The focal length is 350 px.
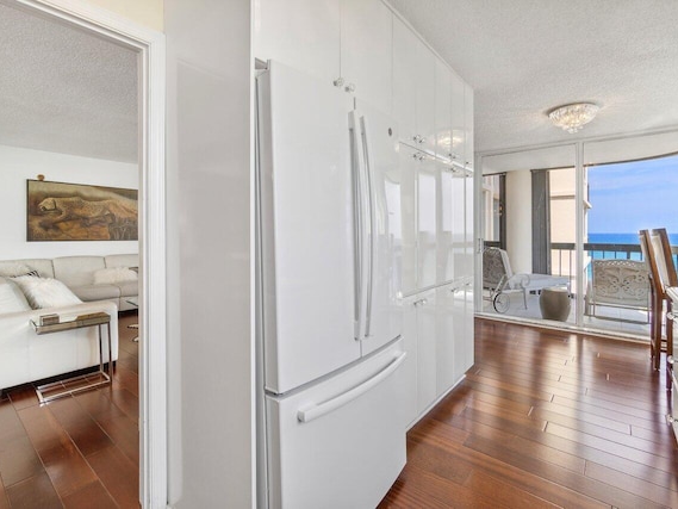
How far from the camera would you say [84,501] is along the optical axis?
164 centimetres

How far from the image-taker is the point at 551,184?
4.75 m

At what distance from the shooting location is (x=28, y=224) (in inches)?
201

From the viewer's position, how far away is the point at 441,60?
2.49m

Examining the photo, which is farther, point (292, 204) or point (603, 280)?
point (603, 280)

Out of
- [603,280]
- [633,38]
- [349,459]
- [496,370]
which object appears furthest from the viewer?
[603,280]

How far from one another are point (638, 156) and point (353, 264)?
195 inches

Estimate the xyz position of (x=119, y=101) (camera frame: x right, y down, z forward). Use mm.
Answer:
(-2129, -1482, 3388)

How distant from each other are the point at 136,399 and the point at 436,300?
93.0 inches

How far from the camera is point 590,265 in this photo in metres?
4.40

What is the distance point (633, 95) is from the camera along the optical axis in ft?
10.3

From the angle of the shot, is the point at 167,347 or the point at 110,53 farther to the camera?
the point at 110,53

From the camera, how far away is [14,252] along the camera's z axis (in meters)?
5.01

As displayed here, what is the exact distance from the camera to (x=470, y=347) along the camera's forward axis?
2.97 meters

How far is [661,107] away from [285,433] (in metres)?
4.48

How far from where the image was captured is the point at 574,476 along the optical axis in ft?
5.76

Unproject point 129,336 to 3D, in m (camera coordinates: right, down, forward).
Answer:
(-2.57, 1.01, 4.27)

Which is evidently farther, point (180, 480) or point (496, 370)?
point (496, 370)

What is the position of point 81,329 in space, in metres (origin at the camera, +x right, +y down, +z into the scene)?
(-2.27, 0.66, 3.08)

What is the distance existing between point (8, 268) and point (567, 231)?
741 cm

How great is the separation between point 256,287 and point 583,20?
245 cm

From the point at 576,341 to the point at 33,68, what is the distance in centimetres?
575

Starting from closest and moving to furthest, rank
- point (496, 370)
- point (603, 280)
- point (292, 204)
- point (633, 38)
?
point (292, 204), point (633, 38), point (496, 370), point (603, 280)
